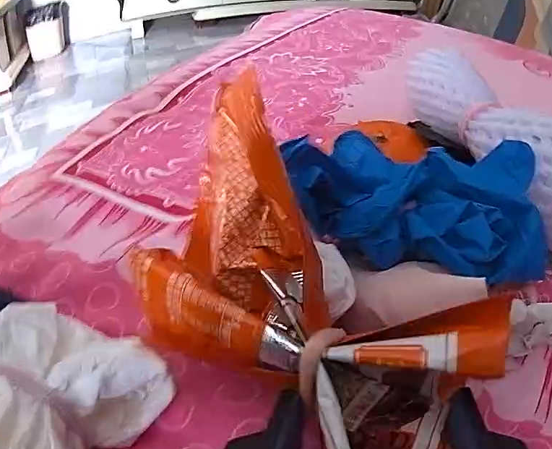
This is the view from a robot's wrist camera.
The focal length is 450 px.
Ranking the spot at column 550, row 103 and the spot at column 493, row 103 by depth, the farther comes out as the spot at column 550, row 103.
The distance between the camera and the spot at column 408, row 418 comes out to 10.6 cm.
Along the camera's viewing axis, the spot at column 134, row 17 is 225.1 cm out.
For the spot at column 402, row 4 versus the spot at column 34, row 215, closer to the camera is the spot at column 34, row 215.
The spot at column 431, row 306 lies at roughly 13.1 cm from the camera.
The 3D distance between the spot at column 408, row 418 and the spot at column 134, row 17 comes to 262.3 cm.
